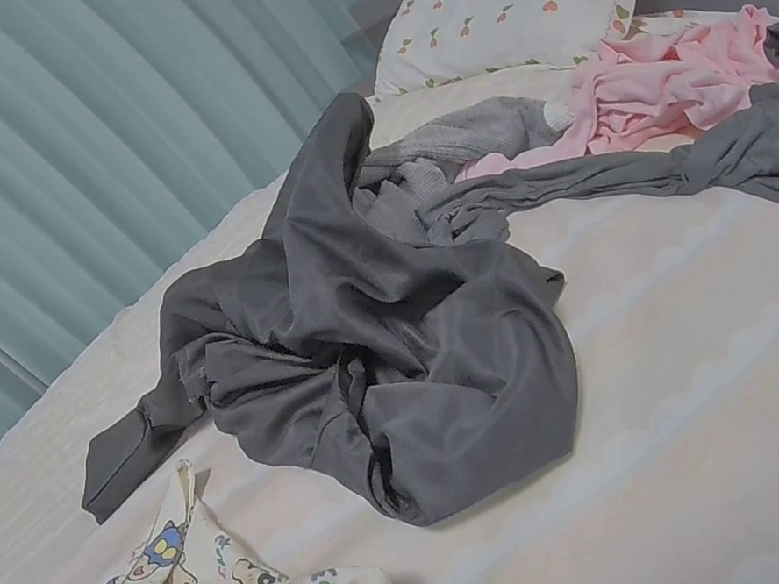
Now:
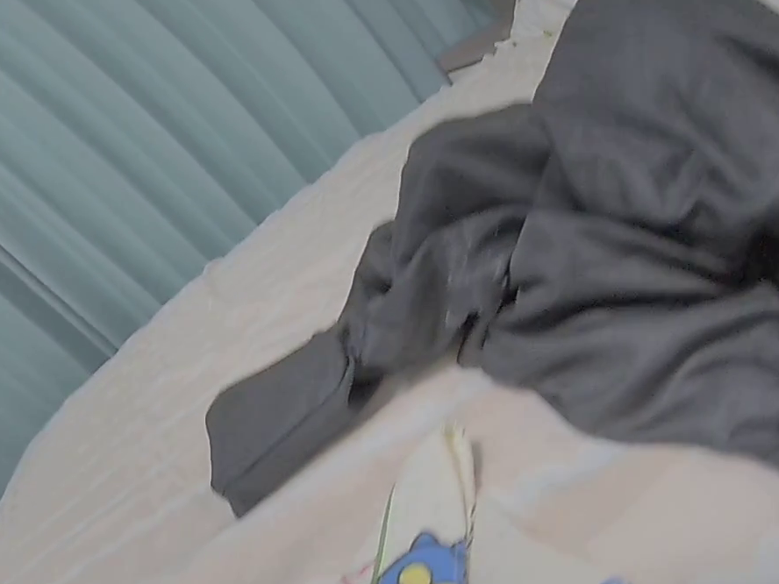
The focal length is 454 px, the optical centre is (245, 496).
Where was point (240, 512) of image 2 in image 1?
[101, 521]
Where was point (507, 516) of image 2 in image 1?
[208, 510]
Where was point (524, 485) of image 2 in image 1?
[220, 492]
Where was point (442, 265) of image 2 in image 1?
[178, 370]
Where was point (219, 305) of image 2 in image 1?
[117, 358]
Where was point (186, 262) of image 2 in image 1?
[104, 307]
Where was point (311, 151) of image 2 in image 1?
[210, 200]
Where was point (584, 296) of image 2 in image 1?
[236, 387]
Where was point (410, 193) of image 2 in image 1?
[163, 327]
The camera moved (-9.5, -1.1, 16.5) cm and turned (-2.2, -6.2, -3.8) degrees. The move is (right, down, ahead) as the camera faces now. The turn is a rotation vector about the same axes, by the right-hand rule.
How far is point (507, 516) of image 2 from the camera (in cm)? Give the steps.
Same point in image 1: (208, 510)
Lens distortion: too large to triangulate
Estimated depth ≈ 16.4 cm
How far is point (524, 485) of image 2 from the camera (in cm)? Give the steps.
Same point in image 1: (220, 492)
Lens distortion: too large to triangulate
Estimated depth ≈ 16.7 cm
